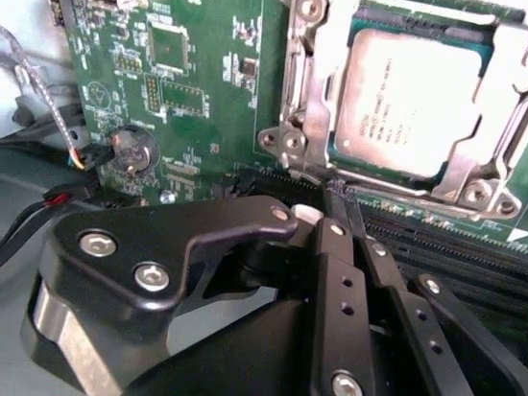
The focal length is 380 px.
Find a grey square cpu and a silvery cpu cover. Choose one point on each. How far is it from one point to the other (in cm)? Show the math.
Grey square cpu: pixel (408, 97), depth ≈ 12.0 cm
Silvery cpu cover: pixel (317, 122), depth ≈ 13.6 cm
Difference across the image ≈ 2.9 cm
Depth difference = 13.6 - 12.0 = 1.6 cm
Total distance = √(difference across the image² + depth difference²) = √(2.9² + 1.6²) = 3.3 cm
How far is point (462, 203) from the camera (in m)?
0.136
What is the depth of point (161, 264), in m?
0.074
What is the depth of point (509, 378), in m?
0.090
